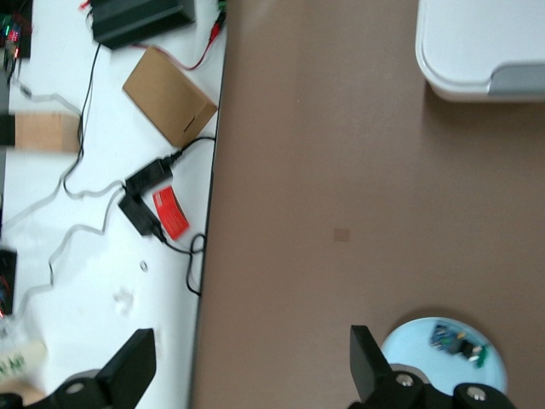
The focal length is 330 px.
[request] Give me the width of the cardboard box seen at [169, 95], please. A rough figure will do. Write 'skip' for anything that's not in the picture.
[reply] I'd estimate 0.13 m.
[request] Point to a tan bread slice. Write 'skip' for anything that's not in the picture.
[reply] skip
